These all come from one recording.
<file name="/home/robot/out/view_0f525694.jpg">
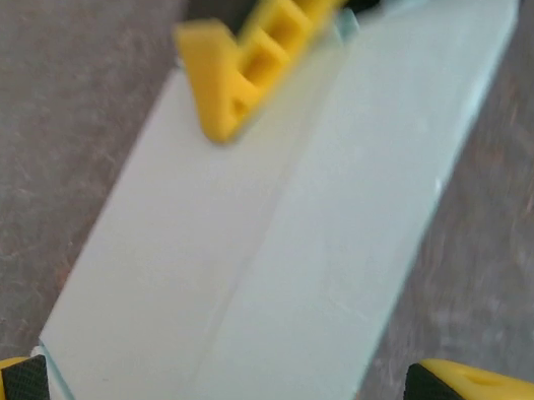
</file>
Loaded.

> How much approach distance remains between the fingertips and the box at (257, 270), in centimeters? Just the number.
2.3
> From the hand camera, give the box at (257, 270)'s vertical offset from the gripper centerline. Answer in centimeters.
up by 1.5
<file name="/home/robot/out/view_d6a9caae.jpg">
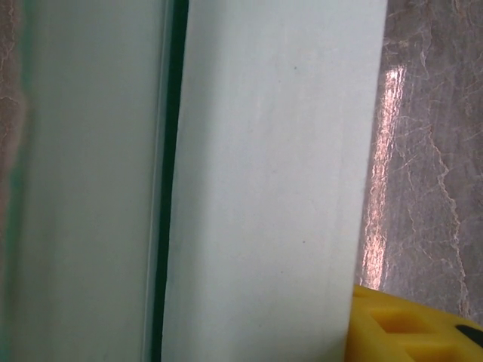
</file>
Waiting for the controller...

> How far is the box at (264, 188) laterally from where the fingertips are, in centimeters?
right by 0.5
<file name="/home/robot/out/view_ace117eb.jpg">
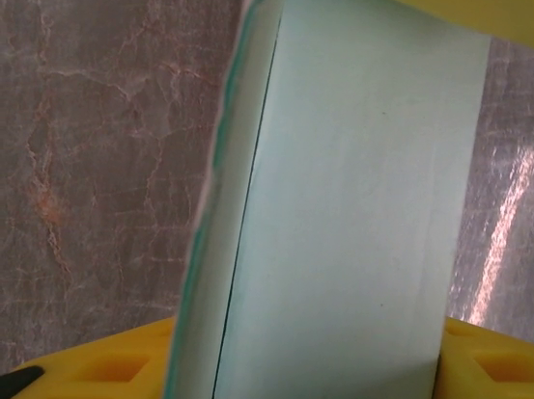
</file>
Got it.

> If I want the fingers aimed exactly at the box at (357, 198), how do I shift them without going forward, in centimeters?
right by 0.8, up by 4.2
